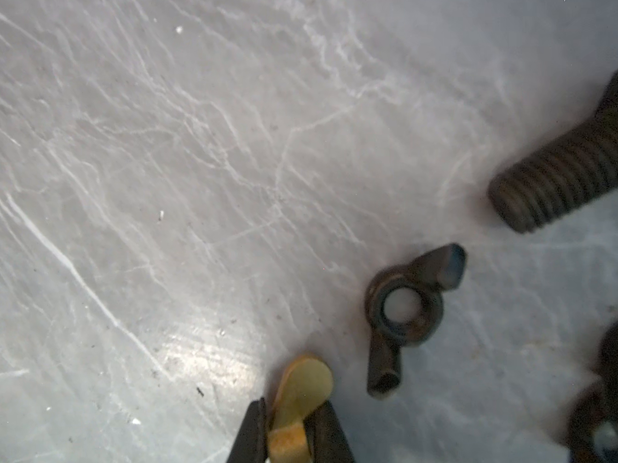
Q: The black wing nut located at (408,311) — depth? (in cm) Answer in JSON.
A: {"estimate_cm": 9.1}
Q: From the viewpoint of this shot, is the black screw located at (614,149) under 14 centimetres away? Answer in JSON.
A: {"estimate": true}
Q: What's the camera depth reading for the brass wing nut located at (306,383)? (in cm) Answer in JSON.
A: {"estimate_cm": 8.9}
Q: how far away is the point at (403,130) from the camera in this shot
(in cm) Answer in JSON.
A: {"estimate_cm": 8.8}
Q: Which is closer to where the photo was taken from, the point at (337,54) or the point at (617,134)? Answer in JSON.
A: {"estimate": "point at (617,134)"}
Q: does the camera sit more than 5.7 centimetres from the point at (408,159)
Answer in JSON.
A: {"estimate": true}
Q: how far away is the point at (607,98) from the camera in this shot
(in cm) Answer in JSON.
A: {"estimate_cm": 7.4}
